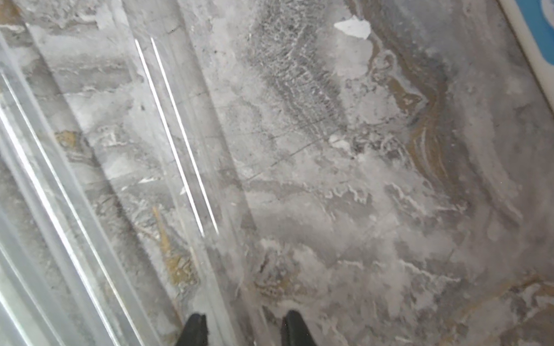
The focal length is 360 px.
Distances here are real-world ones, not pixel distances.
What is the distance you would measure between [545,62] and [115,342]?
16.2cm

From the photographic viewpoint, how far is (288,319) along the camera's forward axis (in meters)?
0.092

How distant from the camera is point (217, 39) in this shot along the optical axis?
0.380ft

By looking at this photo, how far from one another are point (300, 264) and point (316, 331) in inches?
0.85

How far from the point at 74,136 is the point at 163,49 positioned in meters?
0.039

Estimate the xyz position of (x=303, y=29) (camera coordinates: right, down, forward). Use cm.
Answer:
(0.9, -4.7, 12.1)

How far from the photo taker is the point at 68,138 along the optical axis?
109mm

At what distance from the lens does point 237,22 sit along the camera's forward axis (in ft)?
0.383

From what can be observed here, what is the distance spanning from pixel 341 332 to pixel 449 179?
0.062 metres

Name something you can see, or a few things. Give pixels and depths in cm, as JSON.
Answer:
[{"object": "white-capped tube", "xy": [177, 78], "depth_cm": 11.4}]

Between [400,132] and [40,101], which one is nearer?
[40,101]

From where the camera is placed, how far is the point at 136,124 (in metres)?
0.113

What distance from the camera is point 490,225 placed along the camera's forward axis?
139 millimetres

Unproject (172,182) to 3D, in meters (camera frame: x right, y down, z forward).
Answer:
(-0.035, 0.003, 0.116)

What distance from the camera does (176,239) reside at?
0.386ft

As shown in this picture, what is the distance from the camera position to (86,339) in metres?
0.115
